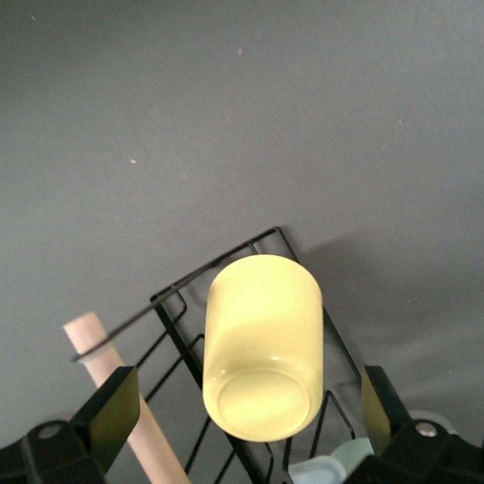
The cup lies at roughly seven inches from the camera.
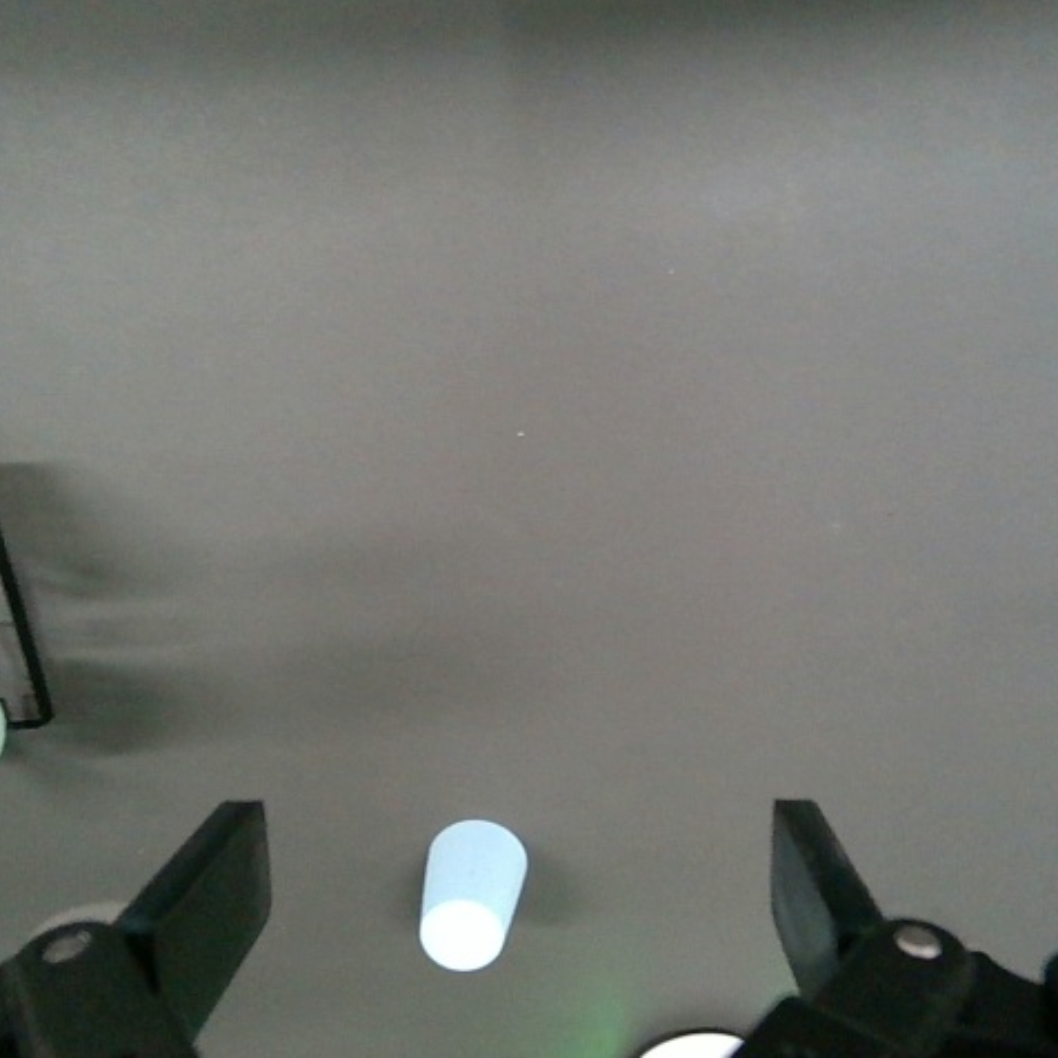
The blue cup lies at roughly twenty-three inches from the camera.
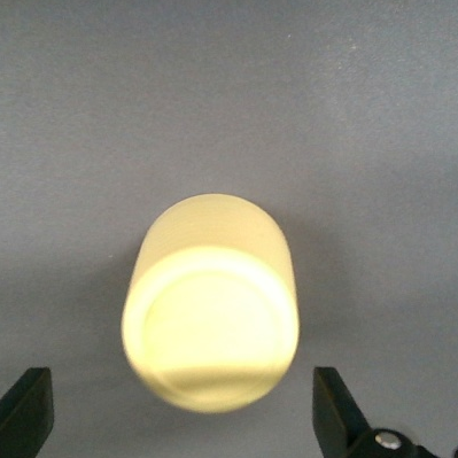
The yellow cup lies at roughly five inches from the camera.
